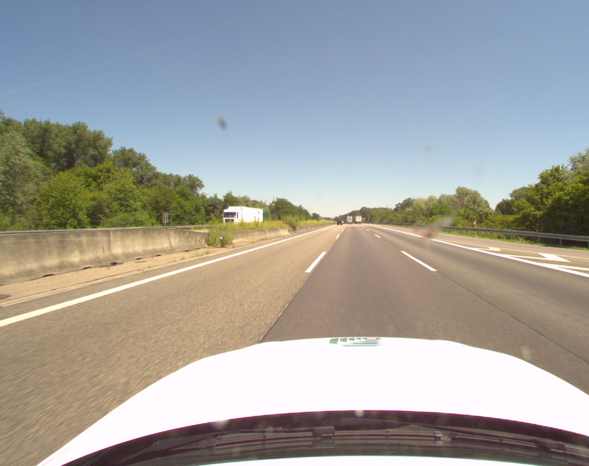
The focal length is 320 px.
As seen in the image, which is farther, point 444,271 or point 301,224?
point 301,224

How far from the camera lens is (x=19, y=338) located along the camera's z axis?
196 inches

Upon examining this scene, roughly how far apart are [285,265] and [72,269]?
603 cm

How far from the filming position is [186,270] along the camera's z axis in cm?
1057

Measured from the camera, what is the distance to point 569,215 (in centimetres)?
1817

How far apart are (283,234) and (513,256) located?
74.6ft

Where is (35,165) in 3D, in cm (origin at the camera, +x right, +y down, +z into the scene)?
(-3089, -842, 4524)

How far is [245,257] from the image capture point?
1419cm

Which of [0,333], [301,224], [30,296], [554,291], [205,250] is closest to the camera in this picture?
[0,333]

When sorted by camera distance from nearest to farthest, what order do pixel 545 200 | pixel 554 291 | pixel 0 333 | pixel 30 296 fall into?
pixel 0 333 < pixel 554 291 < pixel 30 296 < pixel 545 200

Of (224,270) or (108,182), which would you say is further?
(108,182)

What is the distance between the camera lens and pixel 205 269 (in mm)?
10807

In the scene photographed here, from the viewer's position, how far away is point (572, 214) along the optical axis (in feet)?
58.3

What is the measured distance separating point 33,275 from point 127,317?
5.47m

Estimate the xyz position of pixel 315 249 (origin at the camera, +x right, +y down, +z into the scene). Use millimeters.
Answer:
(1203, 837, 16521)

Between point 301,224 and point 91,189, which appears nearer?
point 301,224

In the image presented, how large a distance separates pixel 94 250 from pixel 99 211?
37.9 m

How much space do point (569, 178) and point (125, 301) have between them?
2940cm

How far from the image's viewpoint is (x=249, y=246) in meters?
19.9

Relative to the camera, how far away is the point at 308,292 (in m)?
6.86

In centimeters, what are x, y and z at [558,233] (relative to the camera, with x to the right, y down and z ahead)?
(1718, 7, 1803)

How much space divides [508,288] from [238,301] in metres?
5.53

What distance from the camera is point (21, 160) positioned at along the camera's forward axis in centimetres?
4036
